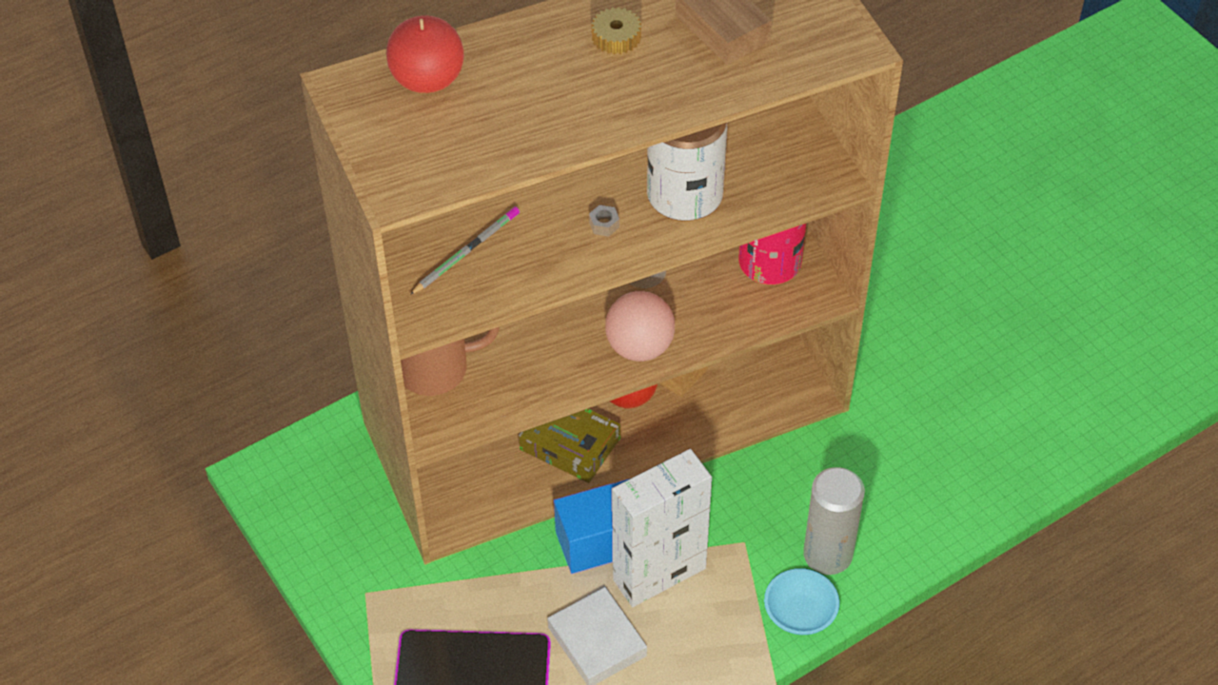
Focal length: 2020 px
(1) What's the distance to the block seen at 586,527 from the camera position, in m?
Solution: 2.10 m
(2) Please tell me the depth of pixel 372,220 as seen from the camera. (Unit: m)
Solution: 1.71 m
(3) Which one is deeper in the image, the bowl seen at 801,601 or the gear seen at 616,30?
Solution: The bowl
(4) Report the depth value at the pencil seen at 466,249. (Unit: m)
Solution: 1.92 m
(5) Checking: how far is the pencil seen at 466,249 from the block seen at 586,527, in m?
Solution: 0.35 m
(6) Pixel 495,444 or pixel 345,54: which one is farther away from the camera?
Solution: Pixel 345,54
